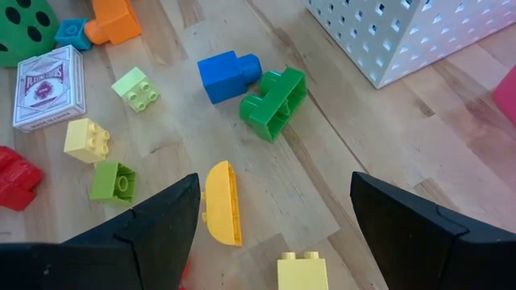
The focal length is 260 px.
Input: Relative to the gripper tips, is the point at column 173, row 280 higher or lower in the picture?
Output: lower
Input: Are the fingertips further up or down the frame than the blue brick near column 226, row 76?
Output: down
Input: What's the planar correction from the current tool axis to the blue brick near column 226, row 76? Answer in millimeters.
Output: 40 millimeters to the left, 29 millimeters up
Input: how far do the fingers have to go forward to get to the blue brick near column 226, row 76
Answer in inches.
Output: 6.2 inches
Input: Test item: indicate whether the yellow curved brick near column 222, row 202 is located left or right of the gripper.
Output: left
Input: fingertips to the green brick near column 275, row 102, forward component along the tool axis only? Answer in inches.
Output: 5.1 inches
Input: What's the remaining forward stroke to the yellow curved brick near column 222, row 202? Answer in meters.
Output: 0.074 meters
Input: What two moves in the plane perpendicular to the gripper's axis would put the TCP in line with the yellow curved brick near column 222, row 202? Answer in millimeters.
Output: 37 millimeters to the left, 55 millimeters down
